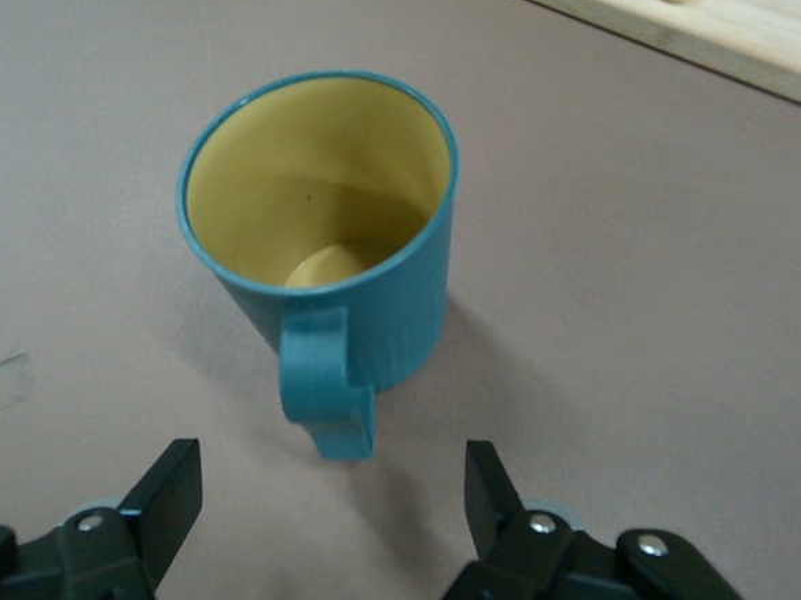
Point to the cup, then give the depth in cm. (335, 235), 24 centimetres
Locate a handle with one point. (323, 381)
